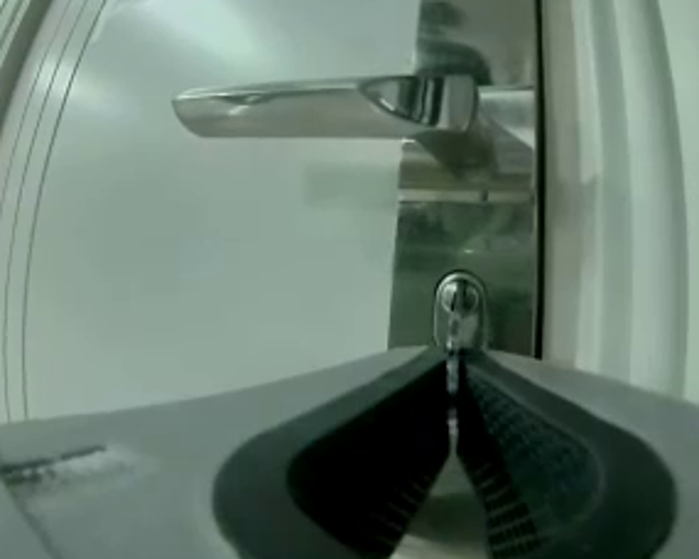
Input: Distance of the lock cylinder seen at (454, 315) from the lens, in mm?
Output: Depth: 153 mm.
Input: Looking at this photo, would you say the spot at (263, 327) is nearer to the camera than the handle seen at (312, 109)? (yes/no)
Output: no
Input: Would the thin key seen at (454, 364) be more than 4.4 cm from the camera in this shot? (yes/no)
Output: yes
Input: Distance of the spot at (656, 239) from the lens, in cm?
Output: 9.5 cm or so.
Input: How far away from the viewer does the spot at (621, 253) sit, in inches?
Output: Looks like 4.2 in.
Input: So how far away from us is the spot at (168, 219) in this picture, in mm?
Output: Depth: 257 mm.
